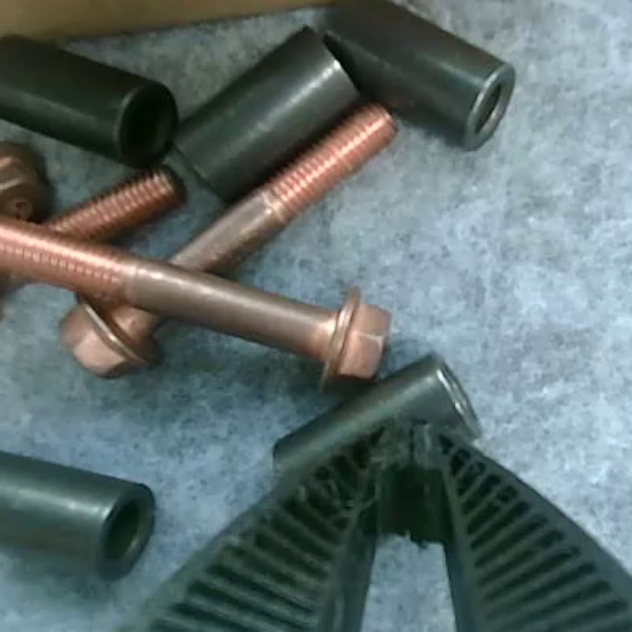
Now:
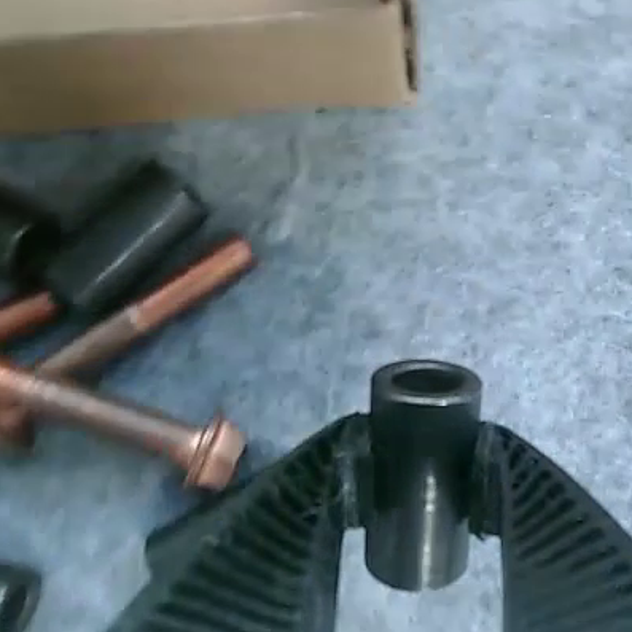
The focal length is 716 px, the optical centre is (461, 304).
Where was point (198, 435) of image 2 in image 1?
[334, 317]
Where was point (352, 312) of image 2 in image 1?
[510, 179]
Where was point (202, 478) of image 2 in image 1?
[345, 365]
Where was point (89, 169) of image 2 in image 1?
[210, 42]
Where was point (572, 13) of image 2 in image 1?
out of view
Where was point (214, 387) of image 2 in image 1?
[351, 276]
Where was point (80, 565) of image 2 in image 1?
[202, 489]
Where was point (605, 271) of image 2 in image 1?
out of view
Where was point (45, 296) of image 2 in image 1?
[163, 177]
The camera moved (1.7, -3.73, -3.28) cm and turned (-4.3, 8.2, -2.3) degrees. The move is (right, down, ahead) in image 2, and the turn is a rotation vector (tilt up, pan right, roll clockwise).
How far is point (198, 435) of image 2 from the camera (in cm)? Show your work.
Same point in image 1: (334, 317)
Lens distortion: small
Without the rotation = (334, 317) rotated by (4.3, -8.2, 2.3) degrees = (225, 255)
Parallax in y = 255 - 435 = -180 px
Pixels from centre = 255 - 304 = -49 px
Depth = (focal length * move down - pixels from centre * move ahead) / parallax = (716 * (-3.73) - (-49) * (-3.28)) / (-180) = (-2670.68 - 160.72) / (-180) = -2831.4 / (-180) = 15.7 cm
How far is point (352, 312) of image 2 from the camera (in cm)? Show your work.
Same point in image 1: (510, 179)
Lens distortion: small
Without the rotation = (510, 179) rotated by (4.3, -8.2, 2.3) degrees = (413, 123)
Parallax in y = 123 - 312 = -189 px
Pixels from centre = 123 - 304 = -181 px
Depth = (focal length * move down - pixels from centre * move ahead) / parallax = (716 * (-3.73) - (-181) * (-3.28)) / (-189) = (-2670.68 - 593.68) / (-189) = -3264.36 / (-189) = 17.3 cm
